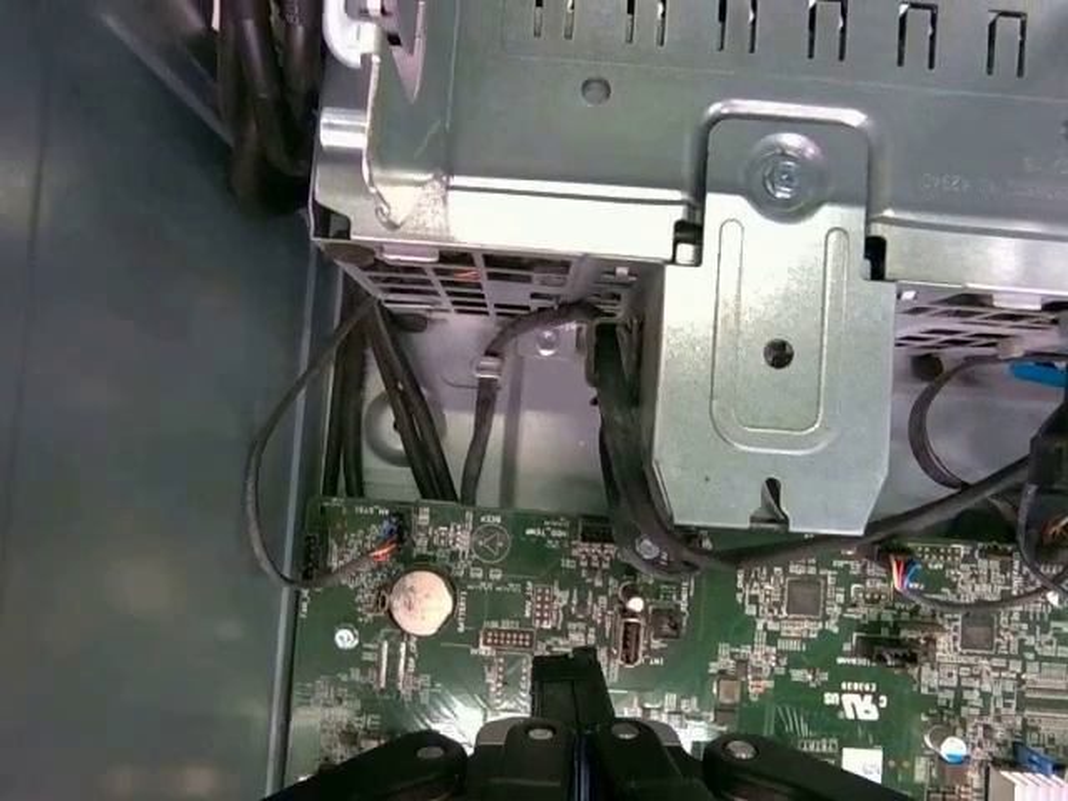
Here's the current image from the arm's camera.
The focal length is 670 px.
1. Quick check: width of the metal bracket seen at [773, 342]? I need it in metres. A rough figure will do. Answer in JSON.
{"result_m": 0.05}
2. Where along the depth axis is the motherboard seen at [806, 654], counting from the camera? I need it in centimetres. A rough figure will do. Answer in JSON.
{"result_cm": 21}
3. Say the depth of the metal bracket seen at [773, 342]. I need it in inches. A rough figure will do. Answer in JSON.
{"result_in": 5}
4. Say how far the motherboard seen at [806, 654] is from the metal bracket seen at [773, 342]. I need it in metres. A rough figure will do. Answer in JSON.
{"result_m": 0.13}
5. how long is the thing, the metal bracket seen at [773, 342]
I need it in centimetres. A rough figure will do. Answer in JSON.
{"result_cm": 8}
